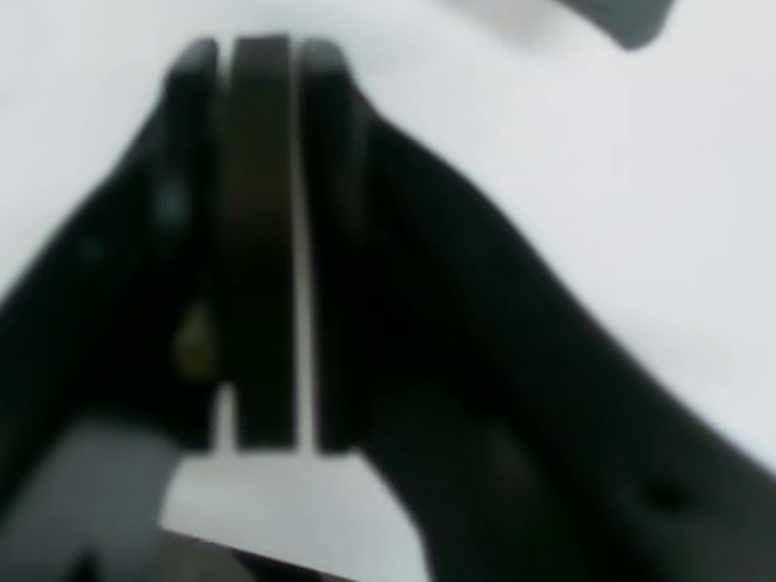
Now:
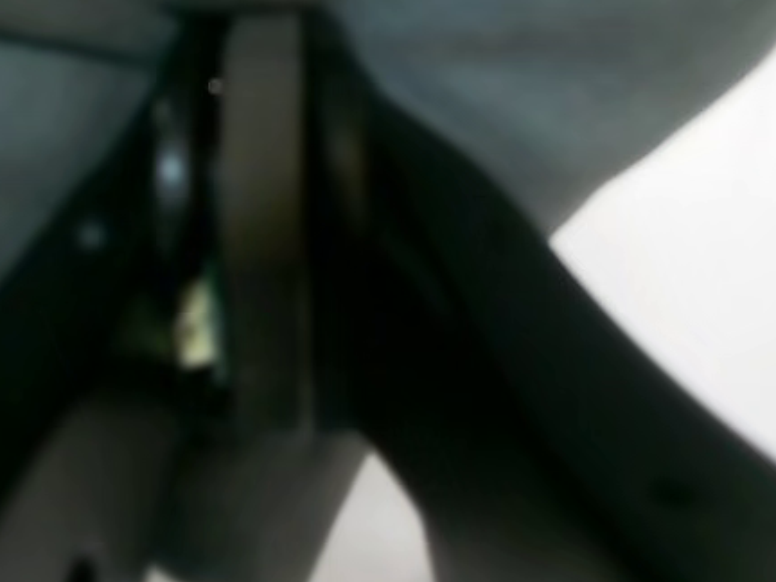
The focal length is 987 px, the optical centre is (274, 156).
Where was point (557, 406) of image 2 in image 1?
on the gripper
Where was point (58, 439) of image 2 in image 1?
on the gripper
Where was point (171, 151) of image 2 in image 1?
on the gripper
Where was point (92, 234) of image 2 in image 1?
on the gripper
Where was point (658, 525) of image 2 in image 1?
on the gripper
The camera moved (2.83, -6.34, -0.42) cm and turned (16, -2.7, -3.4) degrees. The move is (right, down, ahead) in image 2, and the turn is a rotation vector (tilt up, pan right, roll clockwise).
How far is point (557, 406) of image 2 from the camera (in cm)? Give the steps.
Match in image 1: it moves with the camera, so can't triangulate
Depth by eye ≈ 6.4 cm
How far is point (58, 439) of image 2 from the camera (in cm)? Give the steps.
Match in image 1: it moves with the camera, so can't triangulate
Depth by eye ≈ 6.5 cm
